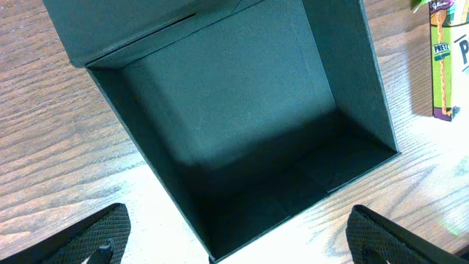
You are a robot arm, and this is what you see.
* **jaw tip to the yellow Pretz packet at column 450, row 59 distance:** 32.3 cm
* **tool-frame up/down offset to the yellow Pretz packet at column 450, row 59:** up: 2.8 cm
